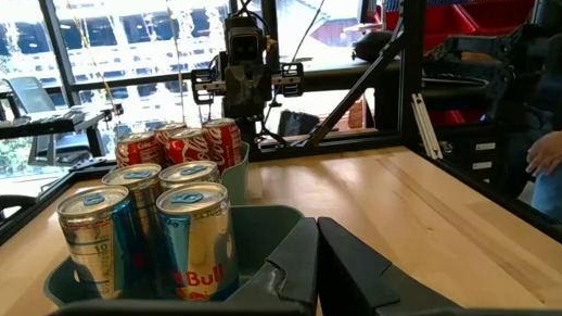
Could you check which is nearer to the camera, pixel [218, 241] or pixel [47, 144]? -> pixel [218, 241]
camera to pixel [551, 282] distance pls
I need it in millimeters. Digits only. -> 346
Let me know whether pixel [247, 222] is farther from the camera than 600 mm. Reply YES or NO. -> NO
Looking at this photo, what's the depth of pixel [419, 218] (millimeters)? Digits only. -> 491
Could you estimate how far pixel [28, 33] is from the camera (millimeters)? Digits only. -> 3323
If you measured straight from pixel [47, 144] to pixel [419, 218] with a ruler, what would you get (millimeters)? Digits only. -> 3576
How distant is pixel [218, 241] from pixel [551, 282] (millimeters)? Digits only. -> 335
